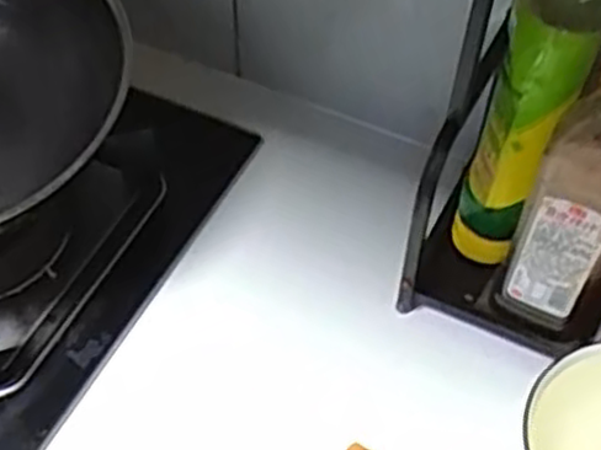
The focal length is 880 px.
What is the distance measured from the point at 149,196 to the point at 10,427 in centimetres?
21.7

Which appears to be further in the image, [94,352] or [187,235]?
[187,235]

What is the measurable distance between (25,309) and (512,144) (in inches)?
14.39

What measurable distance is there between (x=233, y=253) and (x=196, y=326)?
6.5cm

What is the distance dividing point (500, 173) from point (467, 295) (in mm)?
108

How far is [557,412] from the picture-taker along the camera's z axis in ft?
1.81

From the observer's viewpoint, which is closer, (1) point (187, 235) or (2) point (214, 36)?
(1) point (187, 235)

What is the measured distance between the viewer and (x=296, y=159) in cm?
76.1

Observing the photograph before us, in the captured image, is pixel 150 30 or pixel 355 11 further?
pixel 150 30

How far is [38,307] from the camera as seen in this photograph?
25.52 inches

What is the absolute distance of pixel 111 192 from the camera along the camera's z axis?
702 mm

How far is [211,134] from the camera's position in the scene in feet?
2.47

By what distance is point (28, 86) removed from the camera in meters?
0.67

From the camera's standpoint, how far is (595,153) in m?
0.55

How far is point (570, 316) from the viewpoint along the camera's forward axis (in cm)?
61.3

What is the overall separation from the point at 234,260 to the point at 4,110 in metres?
0.21

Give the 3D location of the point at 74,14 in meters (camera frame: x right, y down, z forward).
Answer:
(-0.172, -0.160, 0.672)

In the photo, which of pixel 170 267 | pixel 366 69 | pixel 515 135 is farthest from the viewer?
pixel 366 69

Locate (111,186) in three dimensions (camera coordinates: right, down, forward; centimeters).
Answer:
(-15.0, -3.1, 69.9)

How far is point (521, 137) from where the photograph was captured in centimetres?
57.1

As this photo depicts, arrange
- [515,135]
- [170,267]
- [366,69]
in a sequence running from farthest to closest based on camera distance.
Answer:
[366,69] → [170,267] → [515,135]

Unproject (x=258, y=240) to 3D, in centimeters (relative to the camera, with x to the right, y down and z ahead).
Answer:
(-3.5, 1.3, 71.4)

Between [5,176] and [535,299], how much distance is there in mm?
389
